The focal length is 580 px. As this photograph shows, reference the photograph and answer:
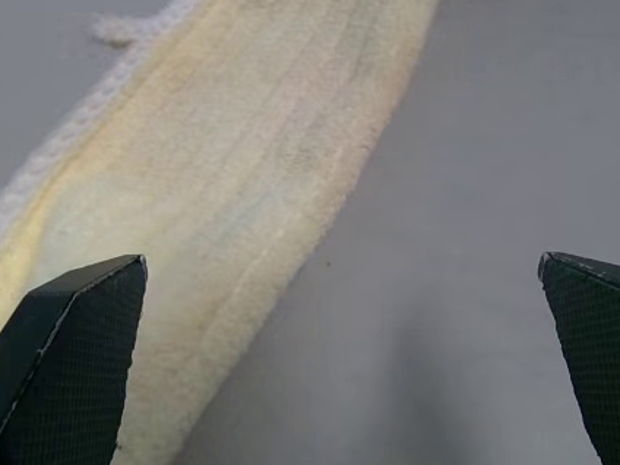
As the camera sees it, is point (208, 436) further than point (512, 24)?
No

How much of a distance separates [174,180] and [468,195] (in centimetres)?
9.3

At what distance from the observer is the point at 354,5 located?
9.26 inches

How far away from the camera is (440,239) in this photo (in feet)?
0.548

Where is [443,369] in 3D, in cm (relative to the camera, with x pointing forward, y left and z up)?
(14.5, -3.3, -3.4)

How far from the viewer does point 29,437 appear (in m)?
0.062

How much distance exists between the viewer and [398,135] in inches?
7.53

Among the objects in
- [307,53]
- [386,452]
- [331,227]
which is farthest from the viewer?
[307,53]

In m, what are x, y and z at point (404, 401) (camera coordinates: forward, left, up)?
(0.143, -0.023, -0.042)

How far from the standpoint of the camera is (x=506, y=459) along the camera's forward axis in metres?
0.130

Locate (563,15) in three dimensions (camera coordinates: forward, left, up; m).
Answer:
(0.211, -0.092, 0.079)

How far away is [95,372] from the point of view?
8.0 centimetres

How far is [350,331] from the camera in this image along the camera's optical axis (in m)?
0.156

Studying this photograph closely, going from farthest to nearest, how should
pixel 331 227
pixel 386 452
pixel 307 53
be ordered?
pixel 307 53 > pixel 331 227 > pixel 386 452

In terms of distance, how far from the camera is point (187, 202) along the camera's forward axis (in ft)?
0.597

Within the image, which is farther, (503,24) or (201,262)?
(503,24)

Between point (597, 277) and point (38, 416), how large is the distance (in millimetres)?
78

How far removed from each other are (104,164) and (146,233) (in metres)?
0.043

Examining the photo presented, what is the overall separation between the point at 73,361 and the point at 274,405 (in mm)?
82

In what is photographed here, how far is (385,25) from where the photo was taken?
0.737 ft

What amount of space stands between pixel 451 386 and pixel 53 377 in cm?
10.1

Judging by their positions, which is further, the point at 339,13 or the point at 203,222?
the point at 339,13

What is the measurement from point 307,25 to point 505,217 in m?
0.117
